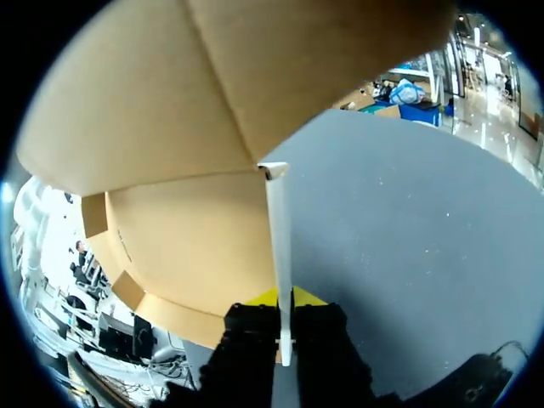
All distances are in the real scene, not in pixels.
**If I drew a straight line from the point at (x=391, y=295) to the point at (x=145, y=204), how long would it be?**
It comes to 9.7 inches.

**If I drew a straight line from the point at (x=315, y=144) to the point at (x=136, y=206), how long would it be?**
It comes to 15.7 inches.

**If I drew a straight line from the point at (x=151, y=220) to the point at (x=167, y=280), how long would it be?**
It comes to 2.6 inches.

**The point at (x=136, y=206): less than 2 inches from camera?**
no

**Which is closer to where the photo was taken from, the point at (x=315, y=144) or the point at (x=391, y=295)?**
Pretty sure it's the point at (x=391, y=295).

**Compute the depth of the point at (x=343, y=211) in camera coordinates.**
9.8 inches, roughly.

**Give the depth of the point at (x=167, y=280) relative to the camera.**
Somewhere near 5.6 inches.

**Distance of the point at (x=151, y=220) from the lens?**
I'd say 4.6 inches.

